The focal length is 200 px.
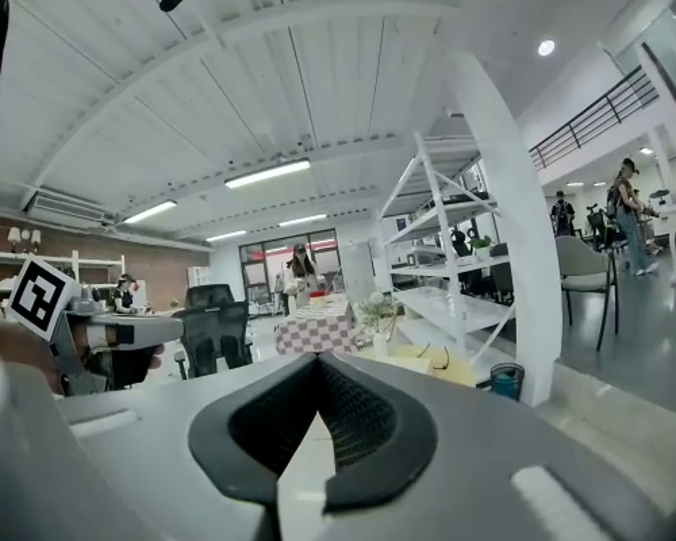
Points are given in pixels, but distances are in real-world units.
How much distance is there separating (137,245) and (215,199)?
8.226 feet

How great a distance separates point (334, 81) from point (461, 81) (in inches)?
45.01

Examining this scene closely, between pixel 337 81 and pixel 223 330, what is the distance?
2.394 m

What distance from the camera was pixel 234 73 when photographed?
3.695 ft

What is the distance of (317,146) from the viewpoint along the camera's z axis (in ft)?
8.359

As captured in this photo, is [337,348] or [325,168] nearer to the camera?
[337,348]

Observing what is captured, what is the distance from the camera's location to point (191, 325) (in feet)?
3.713

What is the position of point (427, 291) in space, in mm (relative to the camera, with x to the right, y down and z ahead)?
(1269, 308, 2797)

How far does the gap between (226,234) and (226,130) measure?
3227 mm

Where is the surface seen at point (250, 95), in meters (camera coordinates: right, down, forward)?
(-0.806, -1.657, 1.417)

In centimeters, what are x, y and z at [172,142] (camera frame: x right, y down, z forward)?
(-190.9, -145.5, 164.0)

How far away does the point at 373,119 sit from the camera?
2.157 metres

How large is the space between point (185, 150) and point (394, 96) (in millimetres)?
2594

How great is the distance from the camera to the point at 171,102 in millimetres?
1140

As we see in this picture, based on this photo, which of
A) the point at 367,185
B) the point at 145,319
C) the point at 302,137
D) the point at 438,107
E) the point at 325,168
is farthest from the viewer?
the point at 367,185

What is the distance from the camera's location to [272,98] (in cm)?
152.1

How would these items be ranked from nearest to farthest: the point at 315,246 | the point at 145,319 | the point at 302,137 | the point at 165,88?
1. the point at 145,319
2. the point at 165,88
3. the point at 302,137
4. the point at 315,246

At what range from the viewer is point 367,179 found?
157.91 inches

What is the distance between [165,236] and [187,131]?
12.720 ft

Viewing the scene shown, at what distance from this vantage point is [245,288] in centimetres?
483.8

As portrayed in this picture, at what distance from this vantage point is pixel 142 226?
3.506 metres

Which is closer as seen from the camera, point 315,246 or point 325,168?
point 325,168

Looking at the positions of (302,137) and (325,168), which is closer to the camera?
(302,137)
